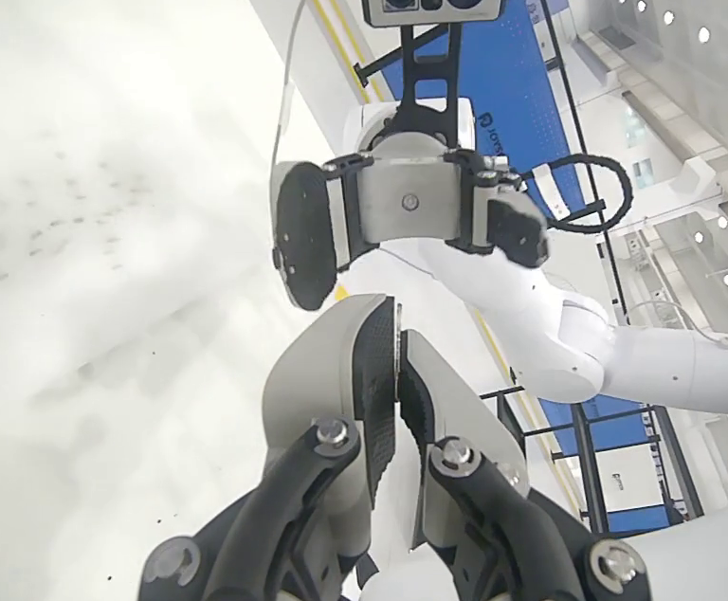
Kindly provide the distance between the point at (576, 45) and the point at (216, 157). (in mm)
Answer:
Approximately 7179 mm.
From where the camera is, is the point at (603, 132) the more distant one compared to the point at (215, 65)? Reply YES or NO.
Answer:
YES
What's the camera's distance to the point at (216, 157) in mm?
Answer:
Approximately 428 mm.
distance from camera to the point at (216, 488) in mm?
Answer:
It's about 322 mm away.
